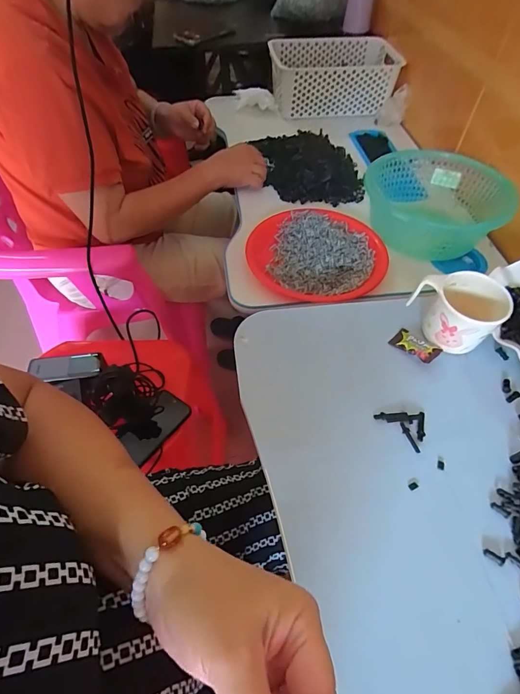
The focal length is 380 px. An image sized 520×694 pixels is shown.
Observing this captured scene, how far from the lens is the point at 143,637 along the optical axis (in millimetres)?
253

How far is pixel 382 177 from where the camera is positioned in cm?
71.4

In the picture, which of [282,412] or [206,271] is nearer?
[282,412]

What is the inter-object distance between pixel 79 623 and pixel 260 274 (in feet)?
1.716

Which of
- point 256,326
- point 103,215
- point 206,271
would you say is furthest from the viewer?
point 206,271

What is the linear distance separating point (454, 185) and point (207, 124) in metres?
0.502

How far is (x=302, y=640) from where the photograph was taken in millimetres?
188

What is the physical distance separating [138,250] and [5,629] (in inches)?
31.65

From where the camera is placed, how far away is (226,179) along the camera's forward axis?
0.764m

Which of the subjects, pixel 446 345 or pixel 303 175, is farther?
pixel 303 175

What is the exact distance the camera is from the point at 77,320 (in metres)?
0.945

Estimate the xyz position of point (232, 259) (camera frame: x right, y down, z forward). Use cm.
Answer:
(-4.8, -15.0, 66.2)

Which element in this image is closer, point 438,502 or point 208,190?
point 438,502

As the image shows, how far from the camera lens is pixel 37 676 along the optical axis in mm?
165

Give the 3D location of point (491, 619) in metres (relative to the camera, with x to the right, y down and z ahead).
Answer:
(0.192, 0.226, 0.313)

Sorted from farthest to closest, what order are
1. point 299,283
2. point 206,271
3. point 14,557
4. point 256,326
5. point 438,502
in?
point 206,271 → point 299,283 → point 256,326 → point 438,502 → point 14,557

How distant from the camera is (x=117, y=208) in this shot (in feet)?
2.410

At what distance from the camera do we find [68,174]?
84.9 centimetres

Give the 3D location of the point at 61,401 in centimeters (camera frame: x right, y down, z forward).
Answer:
(-16.7, 4.6, 31.6)

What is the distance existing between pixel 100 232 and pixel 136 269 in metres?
0.099

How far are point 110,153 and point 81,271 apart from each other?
0.807 feet

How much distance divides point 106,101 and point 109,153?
14.9 centimetres

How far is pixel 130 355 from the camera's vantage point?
807mm
